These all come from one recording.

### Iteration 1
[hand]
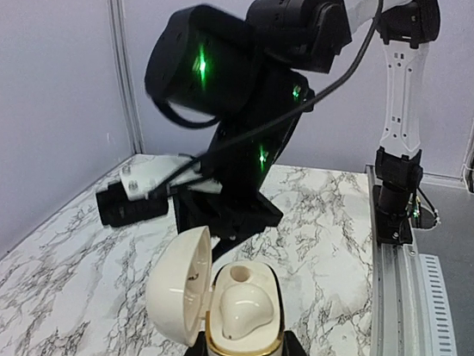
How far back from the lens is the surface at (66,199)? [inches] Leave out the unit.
27.1

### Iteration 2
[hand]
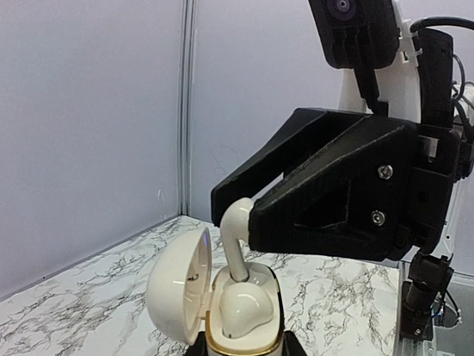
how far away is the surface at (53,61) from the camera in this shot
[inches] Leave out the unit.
21.1
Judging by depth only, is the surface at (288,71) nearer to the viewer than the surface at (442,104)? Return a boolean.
false
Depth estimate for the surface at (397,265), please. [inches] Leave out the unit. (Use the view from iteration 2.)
27.0
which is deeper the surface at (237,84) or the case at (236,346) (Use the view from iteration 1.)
surface at (237,84)
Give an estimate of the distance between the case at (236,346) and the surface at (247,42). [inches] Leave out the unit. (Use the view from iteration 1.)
7.1
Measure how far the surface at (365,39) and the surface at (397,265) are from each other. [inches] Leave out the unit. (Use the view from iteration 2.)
29.5
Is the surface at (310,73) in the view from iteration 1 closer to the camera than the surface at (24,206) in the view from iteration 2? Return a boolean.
false
